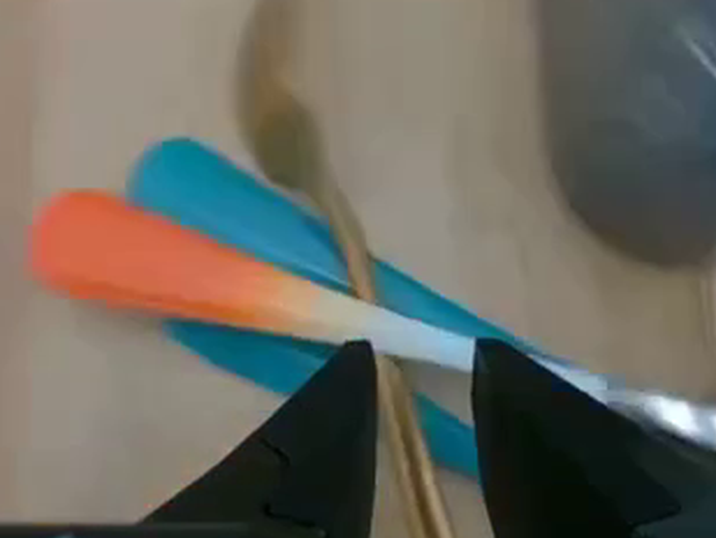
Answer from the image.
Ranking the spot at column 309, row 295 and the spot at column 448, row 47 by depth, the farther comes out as the spot at column 448, row 47.
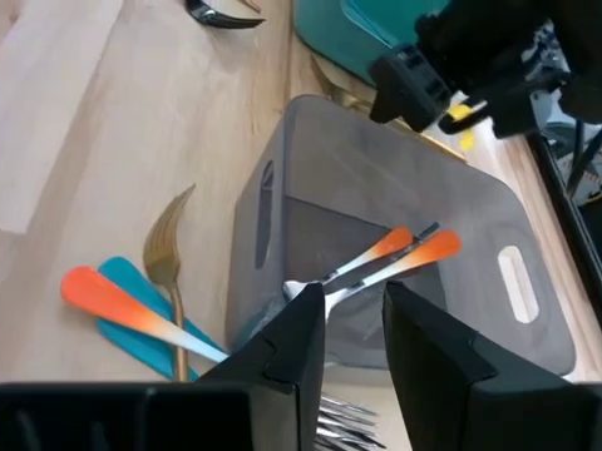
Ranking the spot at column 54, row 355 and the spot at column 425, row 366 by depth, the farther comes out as the spot at column 54, row 355.
